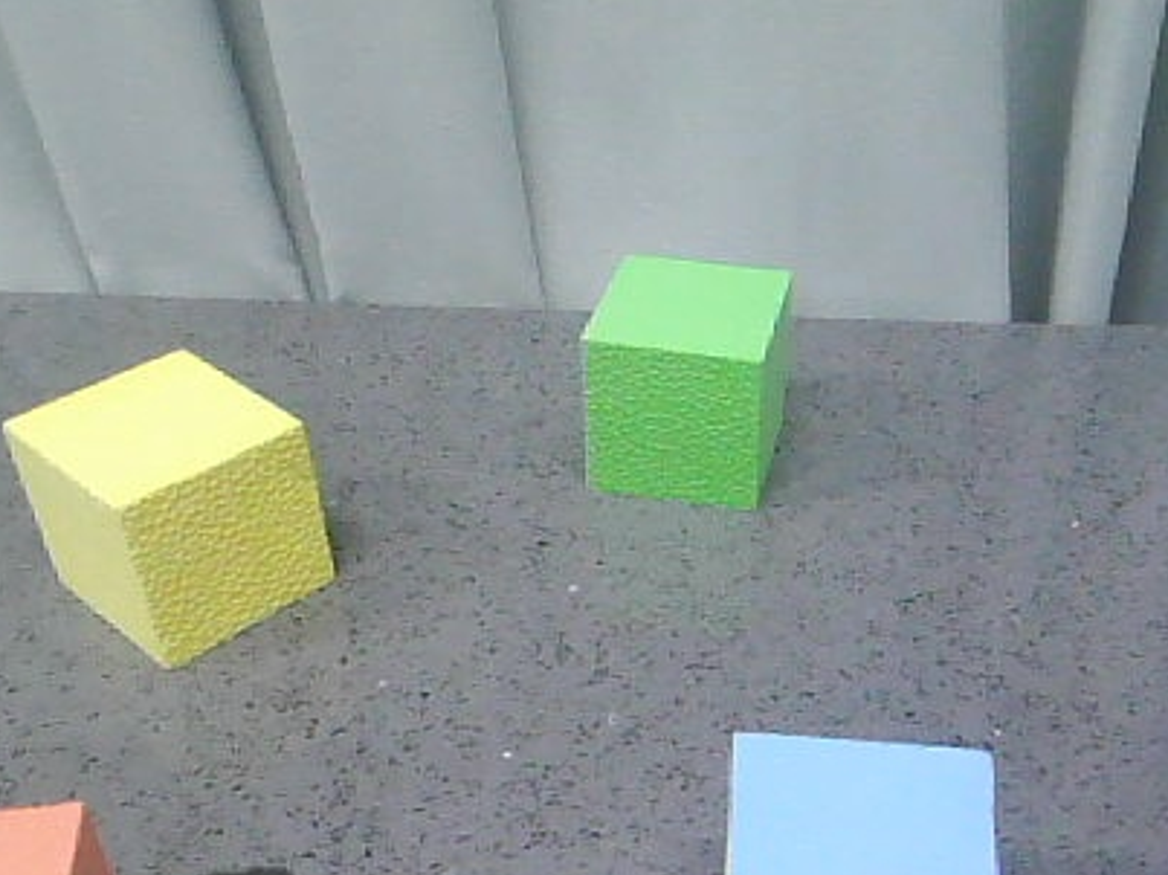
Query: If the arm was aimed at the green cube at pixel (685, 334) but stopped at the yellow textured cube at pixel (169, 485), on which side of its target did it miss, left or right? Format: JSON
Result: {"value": "left"}
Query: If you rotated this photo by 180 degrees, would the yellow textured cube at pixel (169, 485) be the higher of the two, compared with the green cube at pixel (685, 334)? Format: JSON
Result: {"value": "yes"}
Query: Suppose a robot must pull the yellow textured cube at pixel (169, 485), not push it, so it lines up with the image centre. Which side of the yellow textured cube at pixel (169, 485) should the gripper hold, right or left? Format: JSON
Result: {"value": "right"}
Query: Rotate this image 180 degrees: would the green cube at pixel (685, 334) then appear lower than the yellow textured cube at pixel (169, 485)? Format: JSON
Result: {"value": "yes"}
